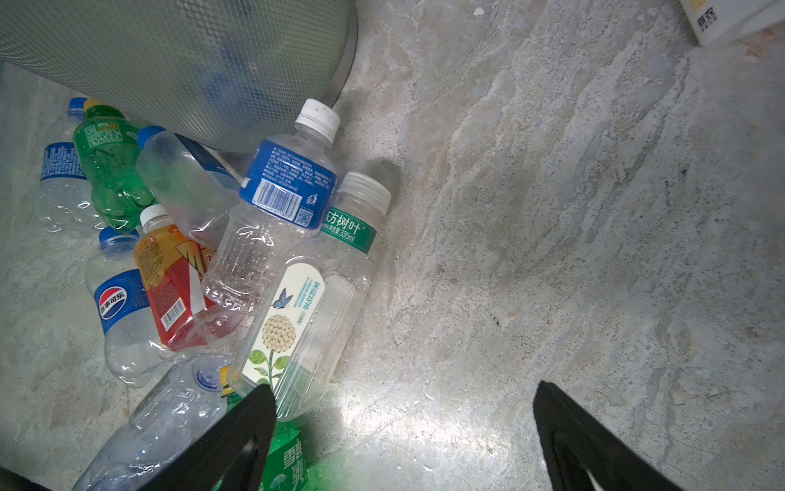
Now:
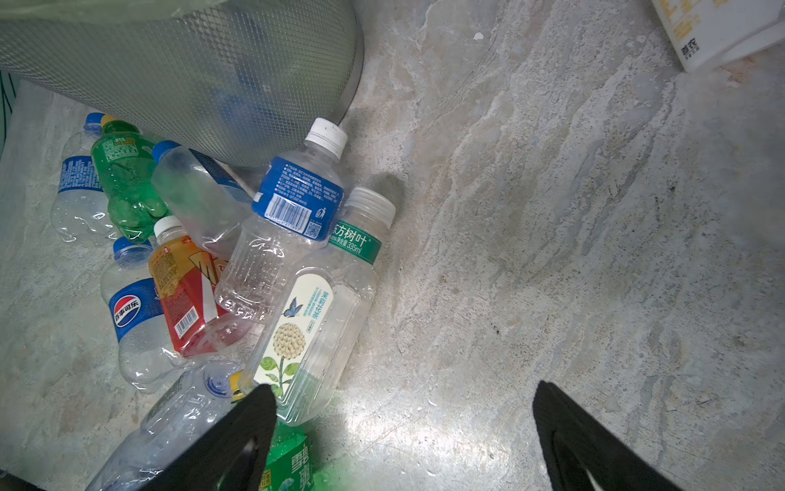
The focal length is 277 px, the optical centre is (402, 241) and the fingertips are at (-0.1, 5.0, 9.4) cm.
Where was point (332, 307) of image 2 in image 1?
[324, 298]
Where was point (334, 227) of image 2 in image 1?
[326, 214]
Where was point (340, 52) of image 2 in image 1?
[332, 28]
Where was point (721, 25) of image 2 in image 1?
out of view
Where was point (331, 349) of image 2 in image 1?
[324, 341]
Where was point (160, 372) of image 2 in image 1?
[148, 366]
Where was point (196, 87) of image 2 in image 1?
[180, 65]
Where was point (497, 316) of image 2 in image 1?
[497, 307]
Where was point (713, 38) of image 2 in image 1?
[731, 8]
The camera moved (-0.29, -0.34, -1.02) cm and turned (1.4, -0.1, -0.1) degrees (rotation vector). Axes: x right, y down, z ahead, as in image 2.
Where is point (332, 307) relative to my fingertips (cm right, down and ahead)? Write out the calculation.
Match in image 1: (324, 298)
Lens distortion: small
Without the rotation = (324, 298) rotated by (-1.4, 0.1, 0.1) degrees = (324, 305)
Shift in x = 324 - 332 = -8 px, too small to triangulate
Depth ~ 19.0 cm
Right of the camera ~ -4.8 cm
Down from the camera ~ 4.2 cm
Offset = (right, down, depth) - fingertips = (-4.8, 4.2, 19.0) - (-0.1, 5.0, 9.4) = (-4.7, -0.8, 9.6) cm
Between the fingers? no
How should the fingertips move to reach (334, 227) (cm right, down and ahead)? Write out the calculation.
Match in image 1: (326, 214)
Lens distortion: small
Without the rotation = (326, 214) rotated by (-1.4, 0.1, 0.1) degrees = (327, 221)
Shift in x = 327 - 334 = -7 px, too small to triangulate
Depth ~ 23.8 cm
Right of the camera = (x - centre x) * depth / focal length = (334 - 402) * 23.8 / 277 = -5.8 cm
Down from the camera = (y - centre y) * depth / focal length = (227 - 241) * 23.8 / 277 = -1.2 cm
Offset = (right, down, depth) - fingertips = (-5.8, -1.2, 23.8) - (-0.1, 5.0, 9.4) = (-5.7, -6.2, 14.4) cm
Between the fingers? no
